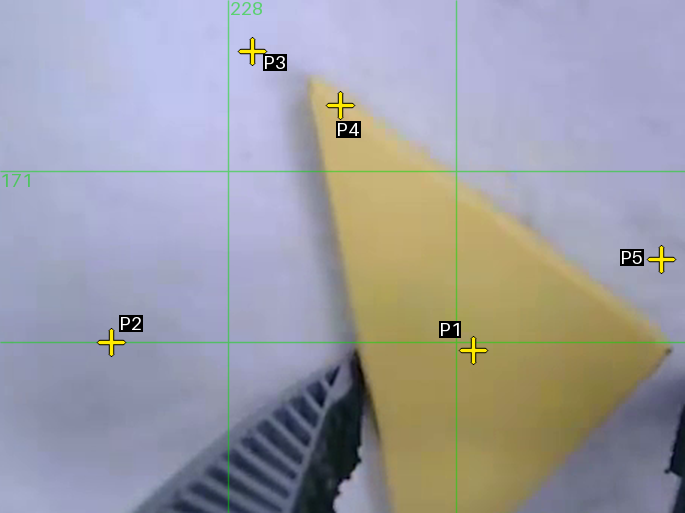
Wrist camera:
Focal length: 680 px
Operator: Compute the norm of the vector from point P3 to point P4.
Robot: 1.6 centimetres.
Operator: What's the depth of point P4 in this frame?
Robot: 10.8 centimetres.
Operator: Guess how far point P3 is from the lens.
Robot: 10.9 centimetres.
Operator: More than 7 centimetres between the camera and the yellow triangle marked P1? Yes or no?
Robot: Yes.
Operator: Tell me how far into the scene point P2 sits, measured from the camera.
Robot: 12.8 centimetres.
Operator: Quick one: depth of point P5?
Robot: 11.1 centimetres.
